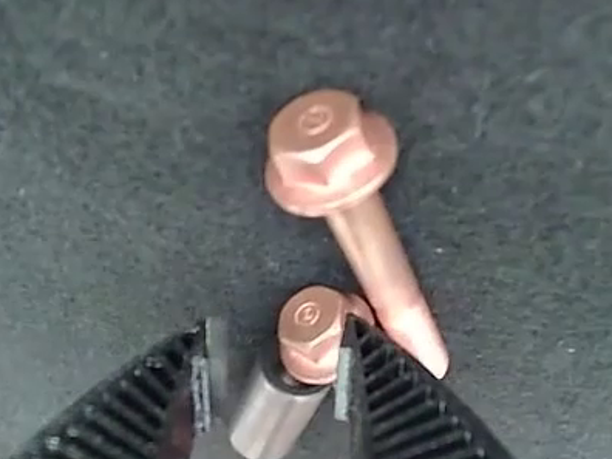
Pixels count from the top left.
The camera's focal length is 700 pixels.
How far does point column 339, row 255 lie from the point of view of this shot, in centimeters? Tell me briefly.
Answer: Close to 12.4 centimeters.
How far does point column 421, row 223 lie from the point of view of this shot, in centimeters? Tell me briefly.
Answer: Close to 11.5 centimeters.
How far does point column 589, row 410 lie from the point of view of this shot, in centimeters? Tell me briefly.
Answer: Close to 13.7 centimeters.
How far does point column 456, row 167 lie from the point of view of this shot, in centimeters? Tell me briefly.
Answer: Close to 10.7 centimeters.
